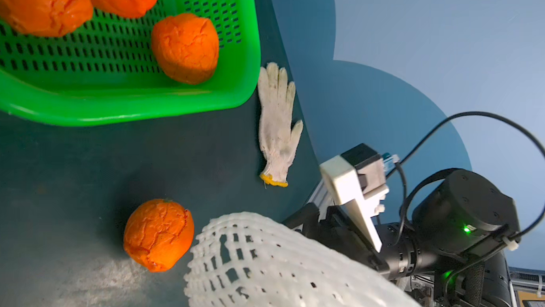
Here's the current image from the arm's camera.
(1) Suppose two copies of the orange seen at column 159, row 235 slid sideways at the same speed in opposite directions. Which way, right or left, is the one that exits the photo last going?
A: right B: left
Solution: A
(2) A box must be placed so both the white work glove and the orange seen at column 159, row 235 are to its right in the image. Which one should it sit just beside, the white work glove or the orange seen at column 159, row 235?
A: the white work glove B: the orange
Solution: B
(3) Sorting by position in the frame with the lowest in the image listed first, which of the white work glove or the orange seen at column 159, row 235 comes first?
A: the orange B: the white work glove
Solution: A
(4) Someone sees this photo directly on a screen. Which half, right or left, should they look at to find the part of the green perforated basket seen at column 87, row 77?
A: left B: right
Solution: A
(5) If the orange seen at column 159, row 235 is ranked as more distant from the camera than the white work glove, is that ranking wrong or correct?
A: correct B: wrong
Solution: B
